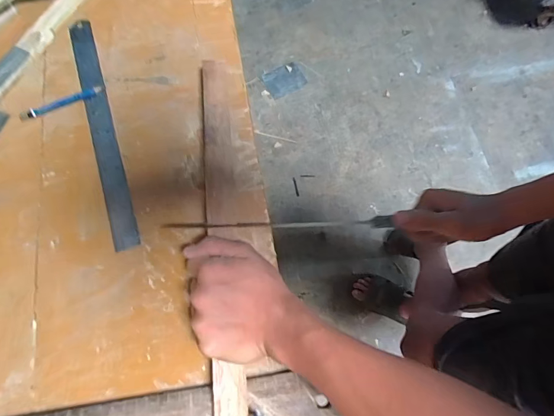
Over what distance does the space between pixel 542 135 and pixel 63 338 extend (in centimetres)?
161.2

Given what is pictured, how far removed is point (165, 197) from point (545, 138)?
4.898 ft

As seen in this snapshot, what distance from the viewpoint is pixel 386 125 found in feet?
4.321

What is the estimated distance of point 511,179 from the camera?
1.227 m

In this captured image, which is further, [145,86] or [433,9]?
[433,9]

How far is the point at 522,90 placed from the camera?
1.357 meters

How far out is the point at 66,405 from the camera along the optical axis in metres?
0.320

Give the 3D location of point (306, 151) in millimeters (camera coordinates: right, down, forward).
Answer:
(112, -211, 1276)

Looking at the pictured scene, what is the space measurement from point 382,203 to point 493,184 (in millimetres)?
401

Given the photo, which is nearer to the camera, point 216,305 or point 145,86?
point 216,305

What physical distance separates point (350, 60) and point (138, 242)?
1317mm

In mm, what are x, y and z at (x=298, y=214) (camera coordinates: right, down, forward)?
(74, 24, 1204)

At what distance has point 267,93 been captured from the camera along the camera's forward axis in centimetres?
135.4

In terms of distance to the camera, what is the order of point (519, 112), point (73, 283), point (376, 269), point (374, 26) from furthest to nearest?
1. point (374, 26)
2. point (519, 112)
3. point (376, 269)
4. point (73, 283)

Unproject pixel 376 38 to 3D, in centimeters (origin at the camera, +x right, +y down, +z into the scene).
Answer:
(42.0, -71.6, 144.9)

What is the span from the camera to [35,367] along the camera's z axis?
330 millimetres

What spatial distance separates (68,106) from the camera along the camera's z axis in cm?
41.8

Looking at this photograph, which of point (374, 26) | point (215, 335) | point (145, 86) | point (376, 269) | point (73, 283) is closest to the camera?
point (215, 335)

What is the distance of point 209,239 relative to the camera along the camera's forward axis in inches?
13.35

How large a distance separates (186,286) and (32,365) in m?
0.162

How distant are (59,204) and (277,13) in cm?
138.9

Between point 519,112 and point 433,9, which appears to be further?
point 433,9

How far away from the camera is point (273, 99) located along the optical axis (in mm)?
1342
